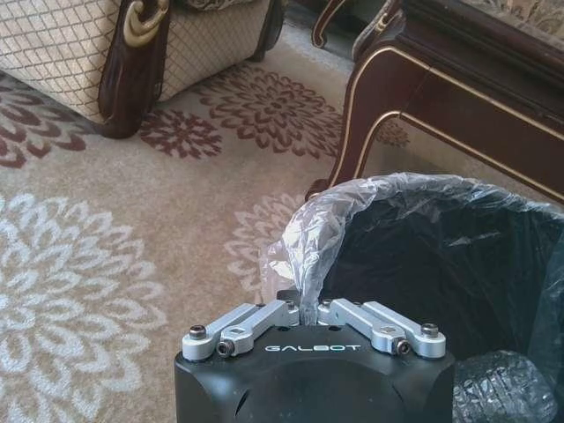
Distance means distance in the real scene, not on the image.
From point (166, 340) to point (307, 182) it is 569 millimeters.
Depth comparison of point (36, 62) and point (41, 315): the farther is point (36, 62).
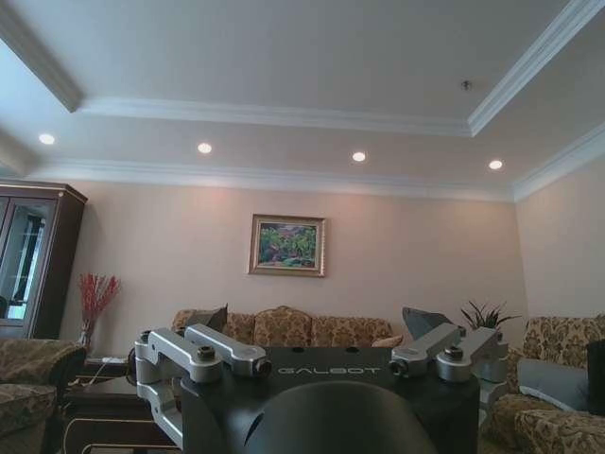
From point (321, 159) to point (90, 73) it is 2155 millimeters.
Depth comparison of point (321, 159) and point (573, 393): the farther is point (321, 159).
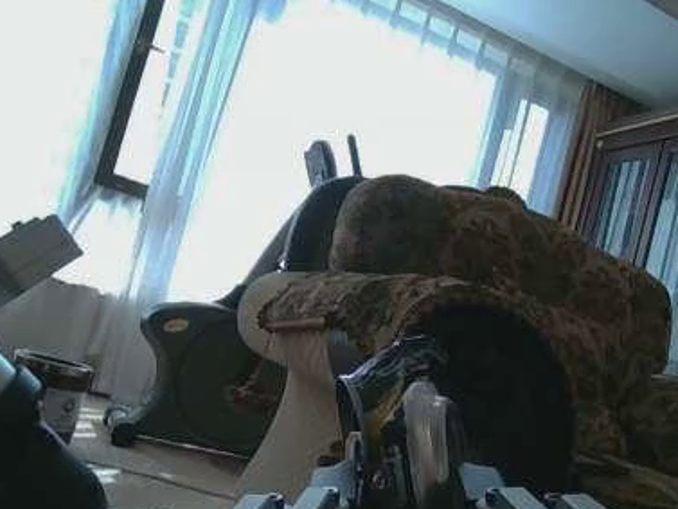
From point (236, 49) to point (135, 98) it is 523 millimeters.
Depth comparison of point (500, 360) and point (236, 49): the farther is point (236, 49).
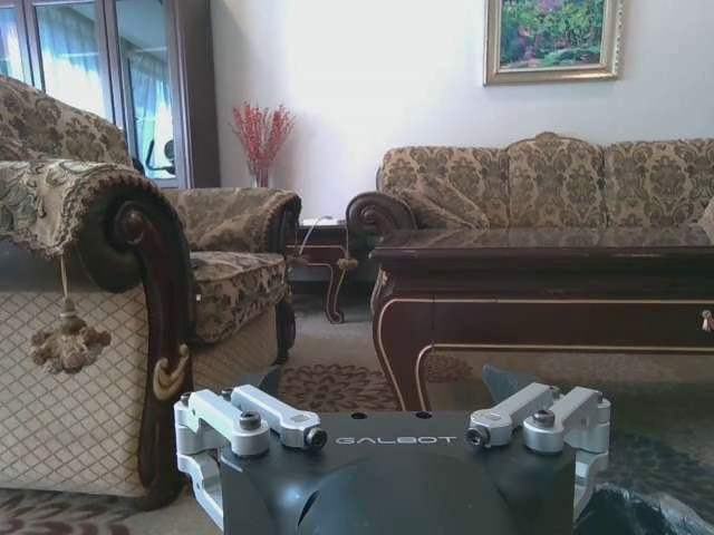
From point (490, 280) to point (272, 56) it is 2660 millimeters.
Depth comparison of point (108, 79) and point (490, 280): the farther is point (108, 79).
